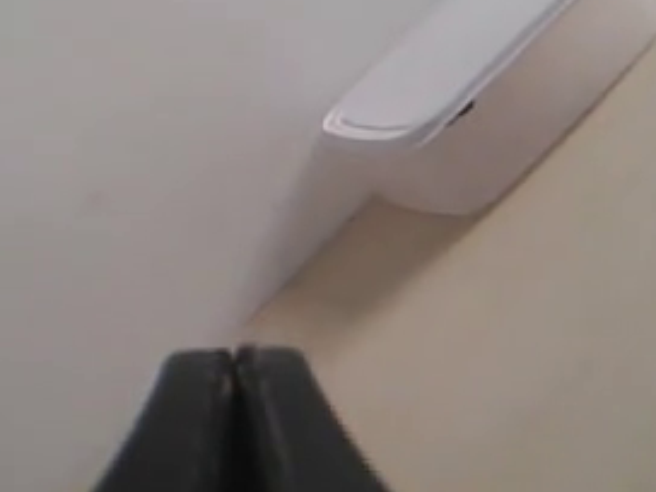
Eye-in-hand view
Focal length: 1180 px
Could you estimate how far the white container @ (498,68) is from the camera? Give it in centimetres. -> I'd estimate 62.8 centimetres.
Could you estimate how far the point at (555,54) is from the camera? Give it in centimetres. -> I'd estimate 64.5 centimetres.
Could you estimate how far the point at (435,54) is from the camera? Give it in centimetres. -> I'd estimate 69.7 centimetres.
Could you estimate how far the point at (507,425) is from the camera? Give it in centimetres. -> I'd estimate 50.1 centimetres.
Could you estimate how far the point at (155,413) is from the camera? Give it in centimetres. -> I'd estimate 10.1 centimetres.
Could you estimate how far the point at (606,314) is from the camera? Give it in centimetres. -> I'd estimate 51.7 centimetres.
